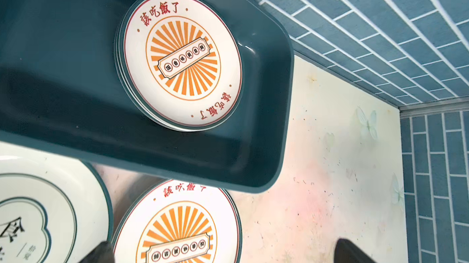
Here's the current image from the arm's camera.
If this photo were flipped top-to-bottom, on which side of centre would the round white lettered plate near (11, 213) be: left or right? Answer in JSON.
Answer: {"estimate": "left"}
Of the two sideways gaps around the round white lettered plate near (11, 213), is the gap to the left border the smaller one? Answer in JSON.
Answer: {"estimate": "yes"}
